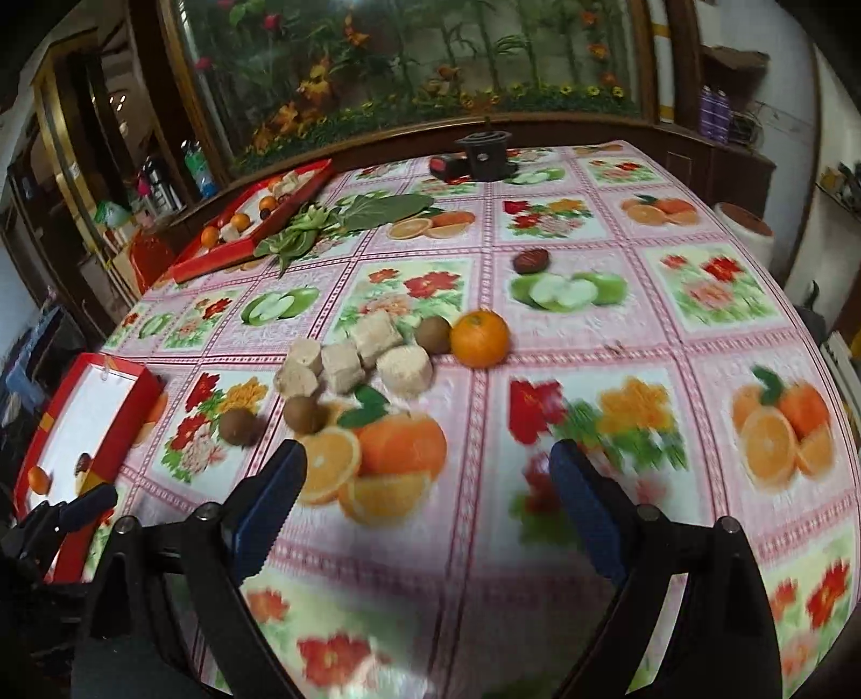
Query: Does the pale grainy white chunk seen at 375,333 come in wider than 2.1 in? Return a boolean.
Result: false
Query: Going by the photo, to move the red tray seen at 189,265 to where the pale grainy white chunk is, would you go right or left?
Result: right
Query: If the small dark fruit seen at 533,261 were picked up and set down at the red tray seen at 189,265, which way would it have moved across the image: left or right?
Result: left
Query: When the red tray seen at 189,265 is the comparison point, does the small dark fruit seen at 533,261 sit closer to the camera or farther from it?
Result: closer
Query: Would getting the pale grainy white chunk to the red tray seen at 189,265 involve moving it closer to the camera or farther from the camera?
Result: farther
